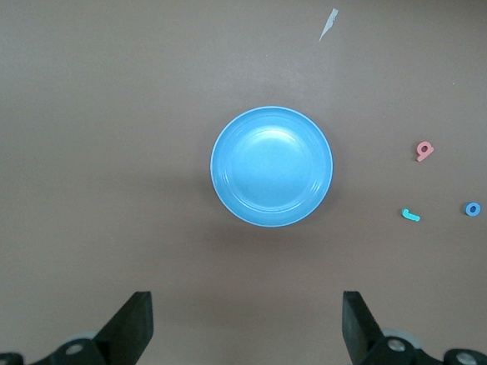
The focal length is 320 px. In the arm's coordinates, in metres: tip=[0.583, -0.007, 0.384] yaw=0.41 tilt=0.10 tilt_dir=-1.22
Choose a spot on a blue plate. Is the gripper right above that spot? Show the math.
Blue plate: at (272, 159)
Spot straight below the gripper: (263, 170)
Offset right in the image ≈ 0.015 m
Offset up in the image ≈ 0.019 m
Image right, in the arm's axes = (cos(yaw), sin(yaw)) = (cos(0.41), sin(0.41)) = (0.917, 0.399)
Image up, in the arm's axes = (-sin(yaw), cos(yaw)) = (-0.399, 0.917)
Move = offset right · image right + offset up · image up = 0.015 · (0.917, 0.399) + 0.019 · (-0.399, 0.917) = (0.006, 0.023) m
Target = tip + move = (0.583, -0.007) + (0.006, 0.023) = (0.589, 0.016) m
Distance to move = √(0.006² + 0.023²) = 0.024 m
Lined up (within 0.02 m)? 0.024 ≥ 0.02, so no
